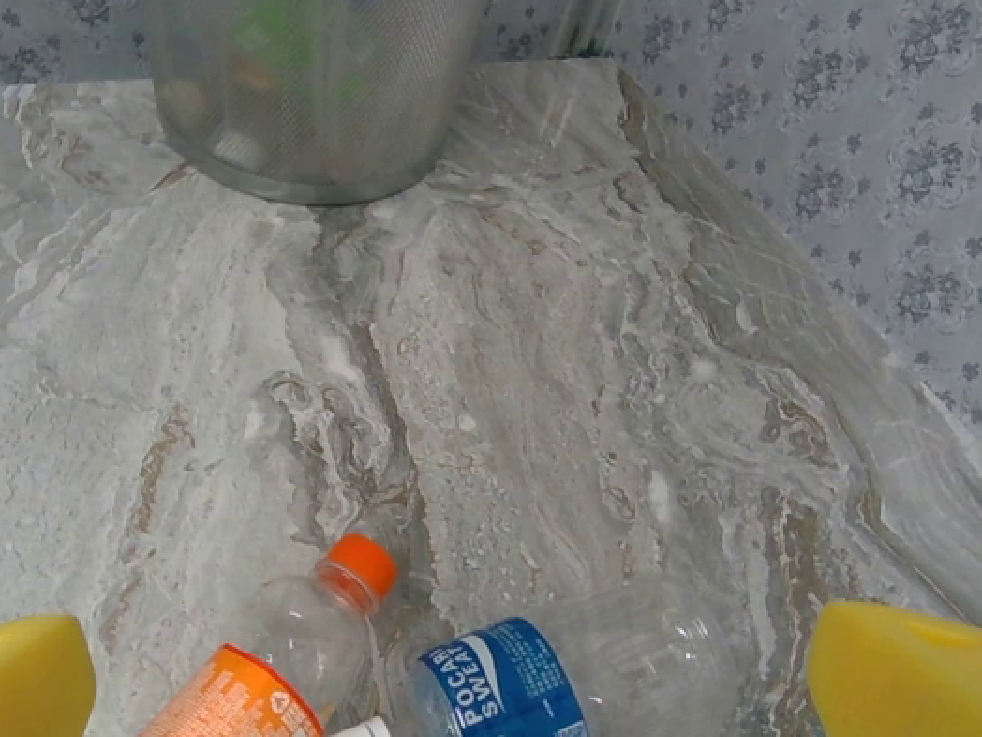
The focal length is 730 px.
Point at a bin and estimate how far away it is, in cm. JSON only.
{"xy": [319, 47], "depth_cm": 40.3}
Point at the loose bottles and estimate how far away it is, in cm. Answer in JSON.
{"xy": [525, 692], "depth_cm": 26.4}
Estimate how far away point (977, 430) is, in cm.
50.1
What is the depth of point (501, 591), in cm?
35.1
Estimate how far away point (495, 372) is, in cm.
43.8
